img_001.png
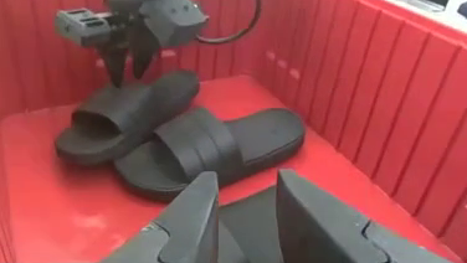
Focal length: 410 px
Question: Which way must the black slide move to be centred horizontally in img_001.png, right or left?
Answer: right

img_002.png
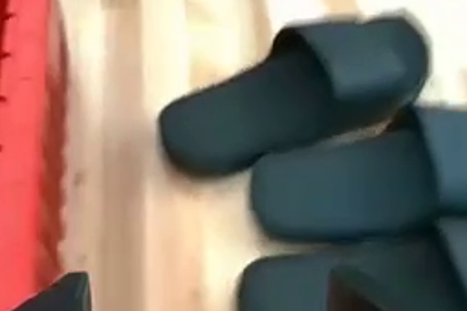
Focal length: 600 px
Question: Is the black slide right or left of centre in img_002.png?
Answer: right

